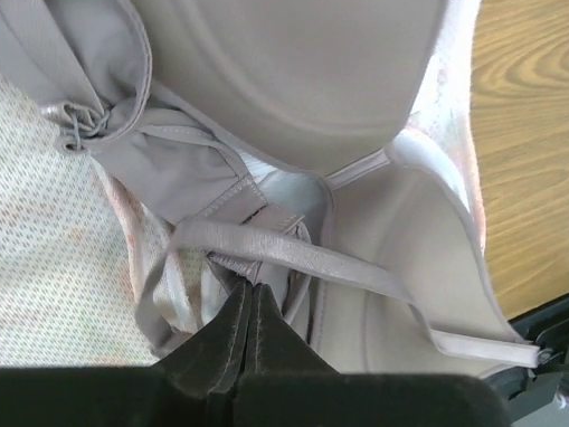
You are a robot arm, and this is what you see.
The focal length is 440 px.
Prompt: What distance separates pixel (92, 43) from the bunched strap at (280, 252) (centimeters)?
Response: 8.5 cm

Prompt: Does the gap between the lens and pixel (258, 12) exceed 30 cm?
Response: No

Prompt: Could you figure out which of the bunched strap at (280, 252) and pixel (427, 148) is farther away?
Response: Pixel (427, 148)

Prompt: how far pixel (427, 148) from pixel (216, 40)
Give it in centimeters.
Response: 11.6 cm

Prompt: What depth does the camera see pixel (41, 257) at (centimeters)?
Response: 17.2 cm

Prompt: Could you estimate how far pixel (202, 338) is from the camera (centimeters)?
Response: 9.4 cm

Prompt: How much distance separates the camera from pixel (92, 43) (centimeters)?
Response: 12.8 cm

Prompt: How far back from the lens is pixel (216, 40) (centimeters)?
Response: 13.6 cm

